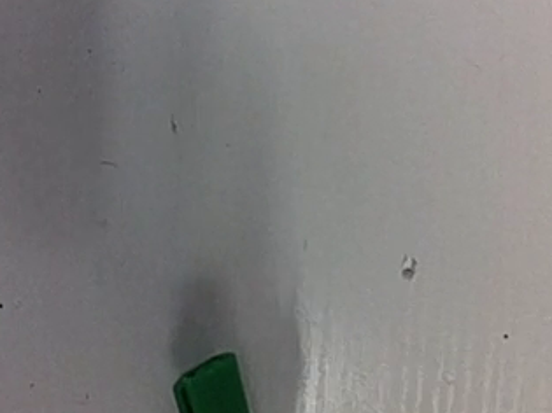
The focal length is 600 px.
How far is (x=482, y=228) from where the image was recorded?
0.474 ft

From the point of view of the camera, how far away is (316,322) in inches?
5.37

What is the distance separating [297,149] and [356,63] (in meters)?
0.025

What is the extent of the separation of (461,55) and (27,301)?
0.394 ft

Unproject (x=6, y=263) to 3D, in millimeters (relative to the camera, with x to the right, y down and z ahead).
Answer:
(-60, 13, 123)

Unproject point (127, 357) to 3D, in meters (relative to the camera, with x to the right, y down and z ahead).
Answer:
(-0.033, 0.034, 0.128)

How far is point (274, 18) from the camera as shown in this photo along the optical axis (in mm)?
134

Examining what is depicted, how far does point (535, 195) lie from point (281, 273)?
71mm

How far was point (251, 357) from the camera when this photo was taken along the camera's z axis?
0.438ft

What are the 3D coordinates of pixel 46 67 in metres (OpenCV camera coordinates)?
(-0.051, -0.031, 0.124)

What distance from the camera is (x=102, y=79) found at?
0.126 meters

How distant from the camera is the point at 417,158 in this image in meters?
0.141

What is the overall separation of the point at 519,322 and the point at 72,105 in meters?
0.123

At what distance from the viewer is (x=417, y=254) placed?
141 millimetres

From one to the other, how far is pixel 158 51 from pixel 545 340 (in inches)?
4.91

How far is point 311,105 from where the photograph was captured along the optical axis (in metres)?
0.135

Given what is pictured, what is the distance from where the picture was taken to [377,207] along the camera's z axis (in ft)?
0.456

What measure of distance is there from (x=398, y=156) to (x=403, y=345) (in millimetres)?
46

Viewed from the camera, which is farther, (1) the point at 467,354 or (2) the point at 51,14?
(1) the point at 467,354
